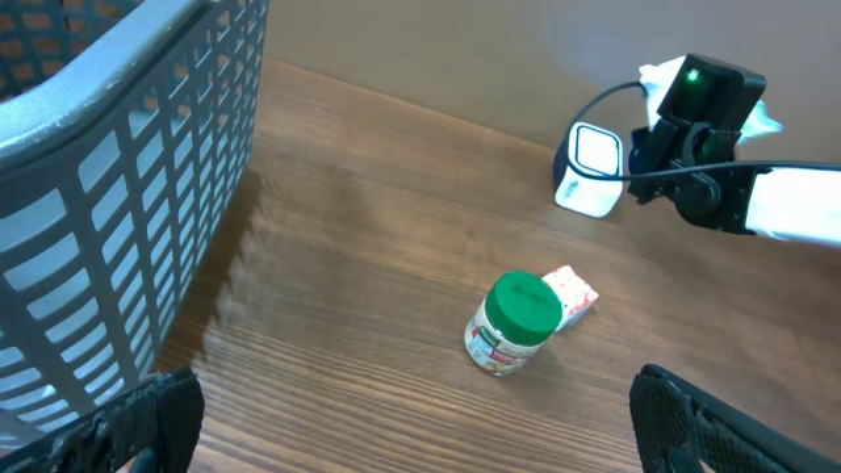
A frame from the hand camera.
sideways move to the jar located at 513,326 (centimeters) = right: 7.8
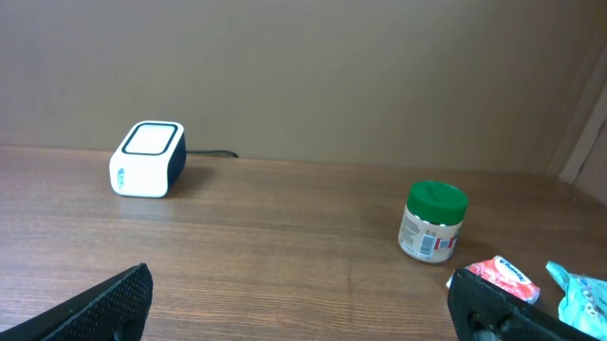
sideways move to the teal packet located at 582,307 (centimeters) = right: 27.2
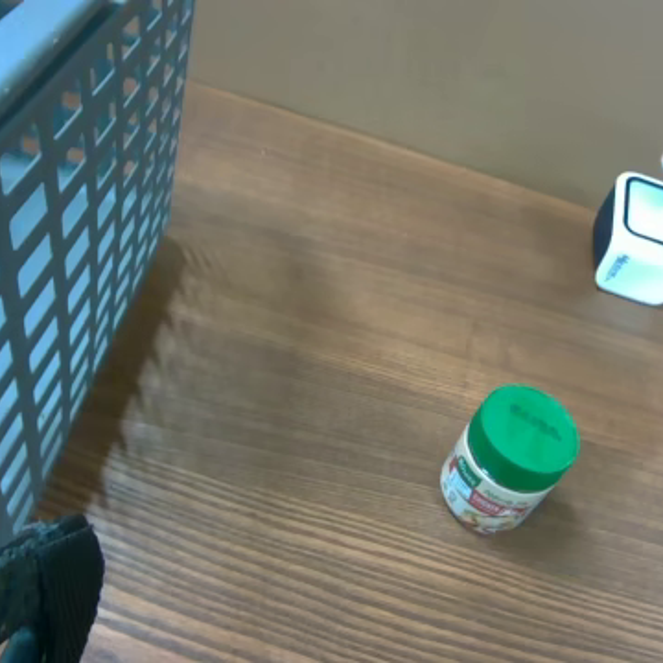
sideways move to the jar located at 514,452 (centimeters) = right: 6.4
